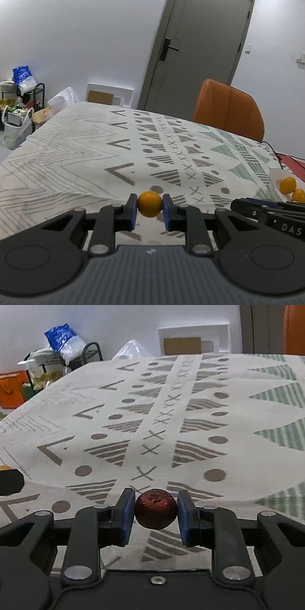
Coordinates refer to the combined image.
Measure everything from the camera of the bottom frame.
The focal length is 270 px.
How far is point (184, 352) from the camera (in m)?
1.662
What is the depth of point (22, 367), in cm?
191.2
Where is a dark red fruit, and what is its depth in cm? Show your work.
Pixel: (155, 508)
Edge pixels: (155, 488), (155, 530)
Apparent size = 530 - 488 = 42 px
Actual size ~ 1.9 cm
Distance = focal length * actual size / apparent size = 270 * 1.9 / 42 = 12.2 cm
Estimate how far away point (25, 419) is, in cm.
37.9
